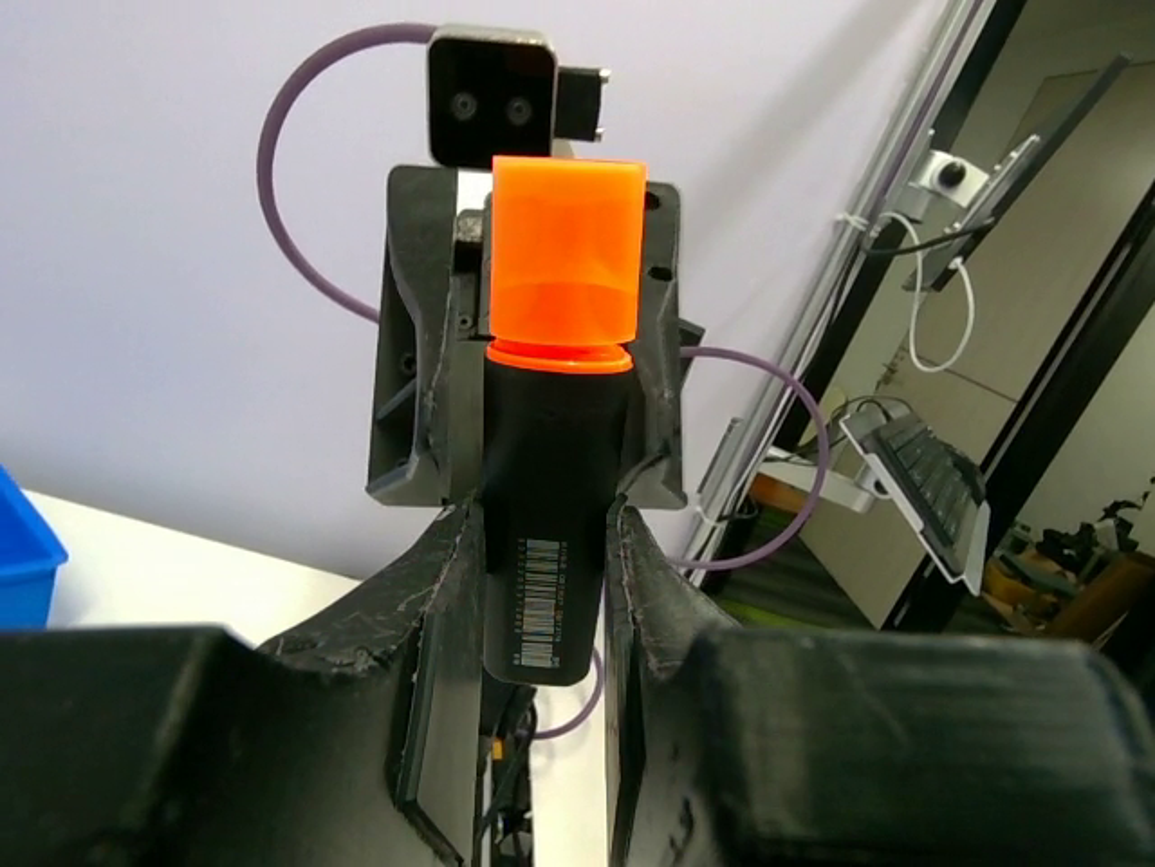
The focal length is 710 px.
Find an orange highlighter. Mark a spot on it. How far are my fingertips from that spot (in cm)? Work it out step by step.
Where the fingertips would meet: pixel (548, 519), depth: about 14.9 cm
Orange highlighter: pixel (567, 215), depth: about 11.6 cm
Ahead = object depth - fingertip depth = 11.6 - 14.9 = -3.3 cm
Right of the fingertips: about 0.4 cm
Down from the fingertips: about -5.3 cm
Straight-line distance = sqrt(ahead^2 + right^2 + down^2) = sqrt((-3.3)^2 + 0.4^2 + (-5.3)^2) = 6.3 cm
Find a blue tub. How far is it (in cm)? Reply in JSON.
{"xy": [33, 551], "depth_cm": 54.5}
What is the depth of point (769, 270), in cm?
74.6
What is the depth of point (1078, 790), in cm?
3.1
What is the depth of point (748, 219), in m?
0.72
